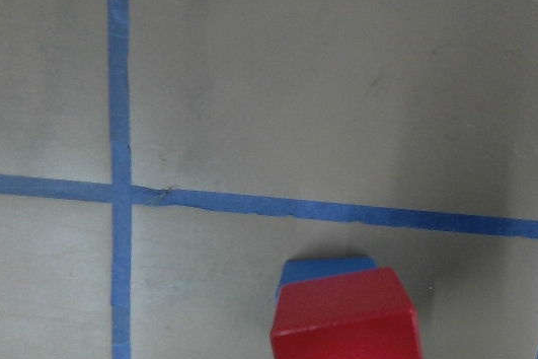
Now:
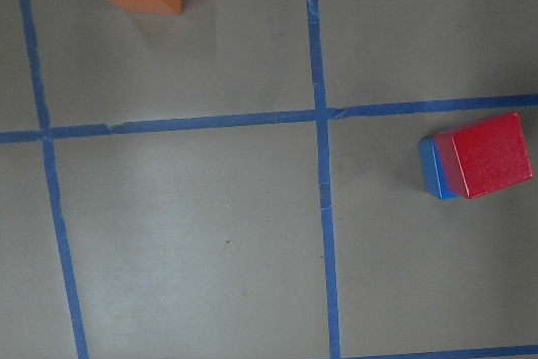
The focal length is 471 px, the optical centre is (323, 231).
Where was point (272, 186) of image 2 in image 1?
[31, 297]
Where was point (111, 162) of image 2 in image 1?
out of view
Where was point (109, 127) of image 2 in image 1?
out of view
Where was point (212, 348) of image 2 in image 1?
out of view
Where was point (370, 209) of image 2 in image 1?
[194, 356]
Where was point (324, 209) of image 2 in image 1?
[118, 345]
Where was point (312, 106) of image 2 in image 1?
[107, 179]
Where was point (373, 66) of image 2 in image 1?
[219, 128]
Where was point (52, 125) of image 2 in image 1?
out of view
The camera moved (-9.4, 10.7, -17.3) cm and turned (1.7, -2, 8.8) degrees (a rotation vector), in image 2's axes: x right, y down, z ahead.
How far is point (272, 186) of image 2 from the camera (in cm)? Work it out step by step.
Same point in image 1: (31, 297)
Lens distortion: small
With the camera's turn undone = (31, 297) rotated by (-1.7, 2, -8.8) degrees = (66, 352)
Shift in x = 66 − 272 = -206 px
Pixels from centre = 66 − 323 = -257 px
Depth = (focal length × move right − pixels from centre × move ahead) / shift = (471 × (-9.4) − (-257) × (-17.3)) / (-206) = (-4427.4 − 4446.1) / (-206) = -8873.5 / (-206) = 43.1 cm
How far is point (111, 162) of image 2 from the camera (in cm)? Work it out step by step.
Same point in image 1: out of view, so can't triangulate
Depth by eye ≈ 42.3 cm
